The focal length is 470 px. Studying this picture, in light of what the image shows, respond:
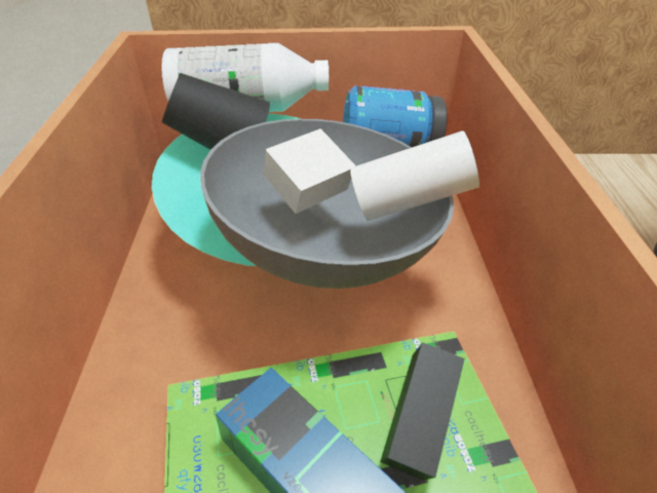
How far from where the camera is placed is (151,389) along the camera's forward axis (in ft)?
1.28

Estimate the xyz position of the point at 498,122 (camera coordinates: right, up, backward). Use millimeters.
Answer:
(161, 117, -448)

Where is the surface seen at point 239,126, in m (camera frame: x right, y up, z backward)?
(-0.081, 0.110, -0.435)

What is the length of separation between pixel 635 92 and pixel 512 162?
47.2 cm

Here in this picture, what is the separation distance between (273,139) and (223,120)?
0.158 feet

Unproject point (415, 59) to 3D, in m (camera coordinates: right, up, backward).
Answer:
(0.102, 0.221, -0.560)

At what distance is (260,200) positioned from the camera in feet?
1.39

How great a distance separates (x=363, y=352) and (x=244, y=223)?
14.5cm

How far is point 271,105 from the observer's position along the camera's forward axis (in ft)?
1.64

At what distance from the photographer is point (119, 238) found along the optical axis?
48.7 centimetres

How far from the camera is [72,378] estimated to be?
1.266ft

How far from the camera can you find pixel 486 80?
47.6cm

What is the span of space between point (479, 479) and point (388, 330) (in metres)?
0.15

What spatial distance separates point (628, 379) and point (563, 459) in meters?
0.11

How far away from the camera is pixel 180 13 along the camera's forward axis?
654 millimetres

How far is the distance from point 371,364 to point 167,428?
0.16 meters

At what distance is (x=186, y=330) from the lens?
17.07 inches

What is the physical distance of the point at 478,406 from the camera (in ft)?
1.14
